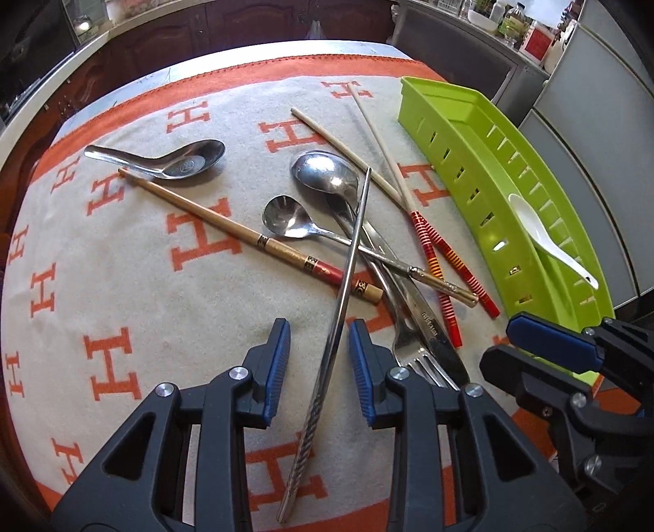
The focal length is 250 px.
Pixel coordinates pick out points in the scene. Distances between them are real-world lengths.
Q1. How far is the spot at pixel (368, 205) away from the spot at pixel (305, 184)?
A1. about 4.5 cm

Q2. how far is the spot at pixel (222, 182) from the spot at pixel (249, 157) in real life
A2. about 3.0 cm

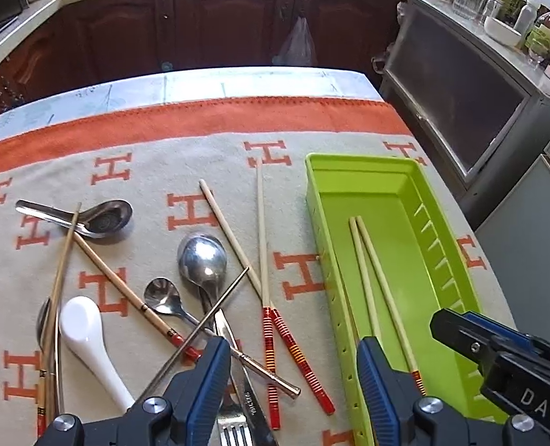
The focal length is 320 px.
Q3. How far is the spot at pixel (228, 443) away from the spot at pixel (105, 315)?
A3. about 13.8 cm

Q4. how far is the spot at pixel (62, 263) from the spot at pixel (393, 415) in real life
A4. about 28.3 cm

